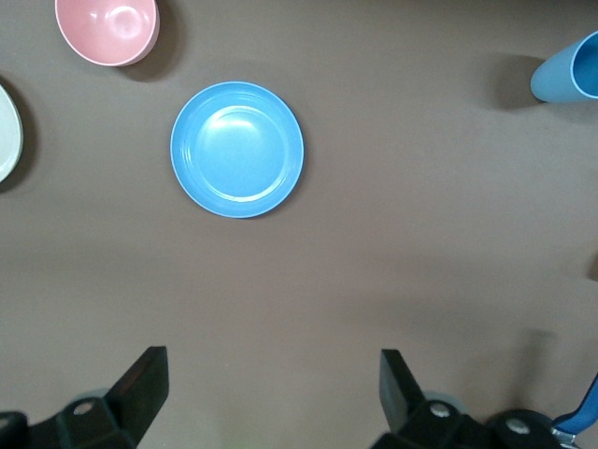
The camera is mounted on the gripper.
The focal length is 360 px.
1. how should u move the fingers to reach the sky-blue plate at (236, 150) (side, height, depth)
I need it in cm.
left 8.4 centimeters, up 12.9 centimeters, forward 40.7 centimeters
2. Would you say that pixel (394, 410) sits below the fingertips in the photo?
yes
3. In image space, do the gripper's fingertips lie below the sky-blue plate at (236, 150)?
yes
